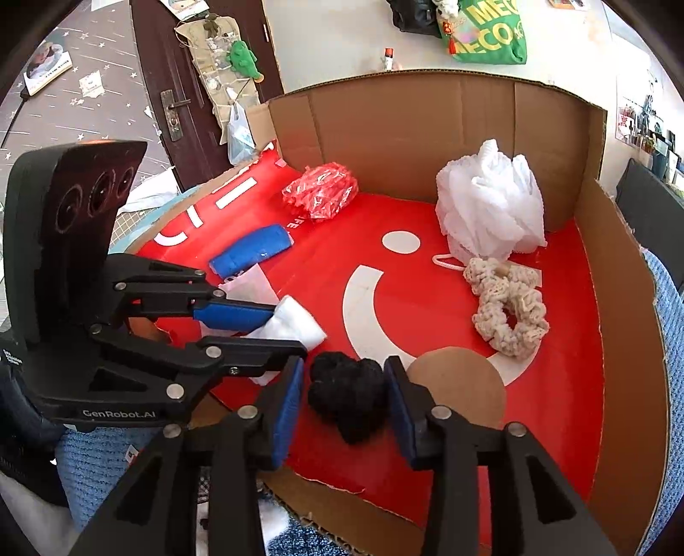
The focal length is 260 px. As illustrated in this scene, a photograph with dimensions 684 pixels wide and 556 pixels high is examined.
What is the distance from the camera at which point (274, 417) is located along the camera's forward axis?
77 millimetres

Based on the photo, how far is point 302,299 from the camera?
7.10 inches

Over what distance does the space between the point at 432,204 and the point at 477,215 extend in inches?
3.84

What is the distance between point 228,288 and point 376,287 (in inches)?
4.54

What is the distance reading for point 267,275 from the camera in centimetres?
20.6

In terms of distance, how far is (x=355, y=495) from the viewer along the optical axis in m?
0.087

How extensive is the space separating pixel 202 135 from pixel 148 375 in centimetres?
129.1

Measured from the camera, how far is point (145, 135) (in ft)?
2.164

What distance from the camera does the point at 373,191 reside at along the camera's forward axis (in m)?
0.278

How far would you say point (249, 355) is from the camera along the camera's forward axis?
0.115 m

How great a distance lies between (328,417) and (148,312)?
0.118 metres

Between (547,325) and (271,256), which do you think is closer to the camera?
(547,325)

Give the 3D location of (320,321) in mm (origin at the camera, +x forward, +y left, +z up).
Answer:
(164, 14, -16)

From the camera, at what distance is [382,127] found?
0.217 m

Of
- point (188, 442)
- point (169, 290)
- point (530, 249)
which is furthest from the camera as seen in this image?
point (530, 249)

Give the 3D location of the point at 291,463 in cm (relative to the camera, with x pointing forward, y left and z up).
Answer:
(10.3, 2.4, -7.8)

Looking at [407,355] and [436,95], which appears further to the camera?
[436,95]
